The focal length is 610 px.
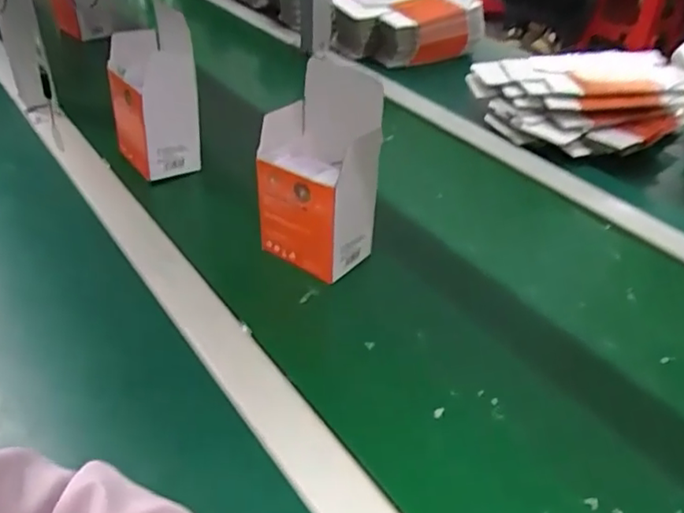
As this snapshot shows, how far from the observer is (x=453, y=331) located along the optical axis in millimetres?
507

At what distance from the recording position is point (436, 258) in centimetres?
58.2

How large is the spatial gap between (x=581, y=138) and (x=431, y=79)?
0.331m

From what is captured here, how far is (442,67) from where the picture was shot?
1005 millimetres

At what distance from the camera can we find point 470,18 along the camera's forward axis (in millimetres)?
936

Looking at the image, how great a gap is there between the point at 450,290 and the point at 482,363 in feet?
0.272

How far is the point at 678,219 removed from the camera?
27.08 inches

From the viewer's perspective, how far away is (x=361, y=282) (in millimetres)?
552

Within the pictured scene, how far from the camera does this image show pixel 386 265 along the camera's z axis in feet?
1.881

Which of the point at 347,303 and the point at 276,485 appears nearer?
the point at 276,485

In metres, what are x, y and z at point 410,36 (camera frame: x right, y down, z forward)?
(0.106, -0.342, 0.944)

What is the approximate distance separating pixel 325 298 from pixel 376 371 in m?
0.087

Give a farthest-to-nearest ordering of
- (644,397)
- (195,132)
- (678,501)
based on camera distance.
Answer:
1. (195,132)
2. (644,397)
3. (678,501)

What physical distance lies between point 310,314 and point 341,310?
2.7 centimetres

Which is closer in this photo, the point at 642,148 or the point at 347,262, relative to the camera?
the point at 347,262

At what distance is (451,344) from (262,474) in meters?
0.183

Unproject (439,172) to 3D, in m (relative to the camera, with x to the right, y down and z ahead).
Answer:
(0.117, -0.101, 0.733)

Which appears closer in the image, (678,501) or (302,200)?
(678,501)

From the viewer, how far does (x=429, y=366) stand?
19.11 inches

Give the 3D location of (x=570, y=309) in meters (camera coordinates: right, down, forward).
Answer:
(0.214, 0.049, 0.569)

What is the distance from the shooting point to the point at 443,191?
70.5cm

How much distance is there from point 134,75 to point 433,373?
44.3 cm

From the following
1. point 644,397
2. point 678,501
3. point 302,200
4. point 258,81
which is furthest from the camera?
point 258,81
